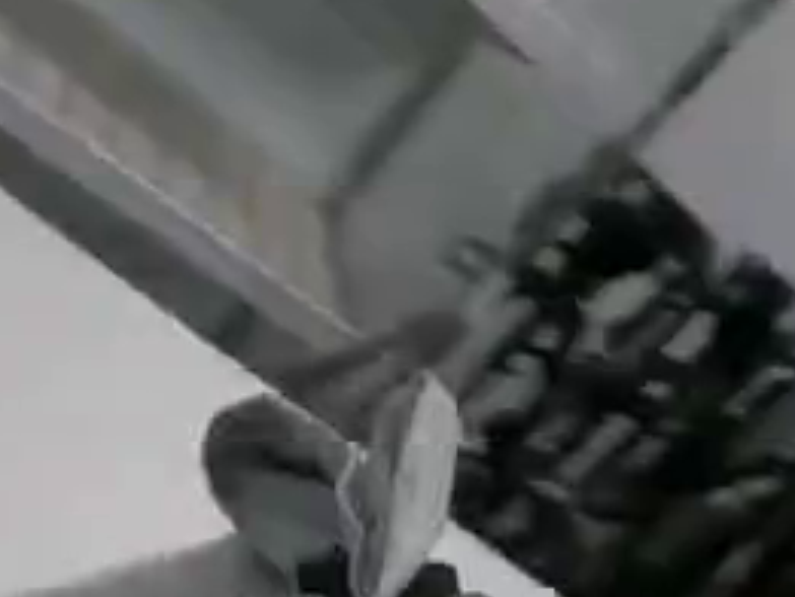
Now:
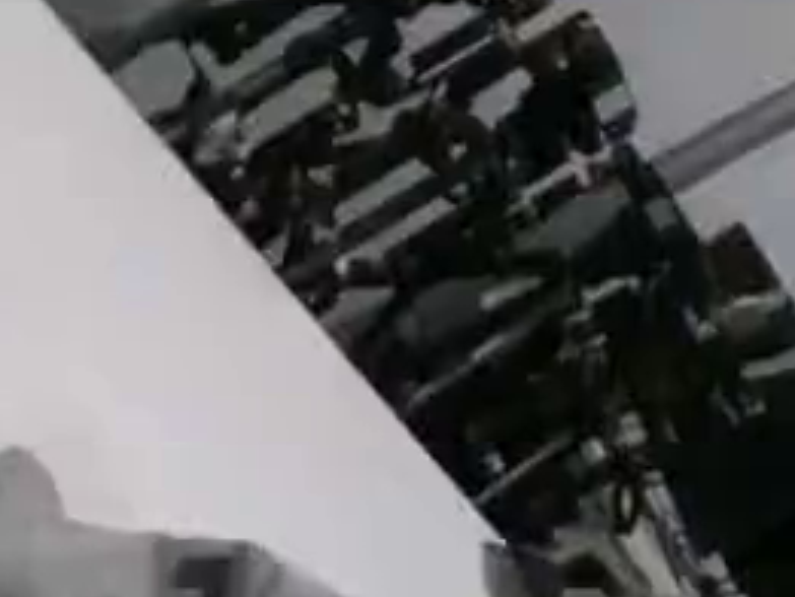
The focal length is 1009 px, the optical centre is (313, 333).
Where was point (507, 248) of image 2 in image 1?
[724, 459]
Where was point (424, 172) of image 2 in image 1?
[628, 421]
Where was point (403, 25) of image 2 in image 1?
[586, 306]
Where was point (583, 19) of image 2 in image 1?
[745, 260]
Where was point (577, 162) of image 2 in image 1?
[776, 366]
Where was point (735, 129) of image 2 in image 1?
out of view
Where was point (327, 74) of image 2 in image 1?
[529, 362]
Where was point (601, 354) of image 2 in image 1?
out of view
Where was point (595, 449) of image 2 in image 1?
out of view
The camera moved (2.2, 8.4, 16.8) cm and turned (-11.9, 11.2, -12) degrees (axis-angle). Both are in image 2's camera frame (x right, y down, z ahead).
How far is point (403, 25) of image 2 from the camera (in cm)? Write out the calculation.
Match in image 1: (586, 306)
Lens distortion: small
With the camera's turn undone = (586, 306) rotated by (11.9, -11.2, 12) degrees = (408, 134)
Disparity in y = 134 − 25 = 109 px
Pixels from centre = 134 − 333 = -199 px
Depth = (focal length × move down − pixels from centre × move ahead) ÷ disparity = (1009 × 8.4 − (-199) × 16.8) ÷ 109 = (8475.6 − (-3343.2)) ÷ 109 = 11818.8 ÷ 109 = 108.4 cm
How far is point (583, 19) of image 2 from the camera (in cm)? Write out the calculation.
Match in image 1: (745, 260)
Lens distortion: small
With the camera's turn undone = (745, 260) rotated by (11.9, -11.2, 12) degrees = (563, 125)
Disparity in y = 125 − 19 = 106 px
Pixels from centre = 125 − 333 = -208 px
Depth = (focal length × move down − pixels from centre × move ahead) ÷ disparity = (1009 × 8.4 − (-208) × 16.8) ÷ 106 = (8475.6 − (-3494.4)) ÷ 106 = 11970 ÷ 106 = 112.9 cm
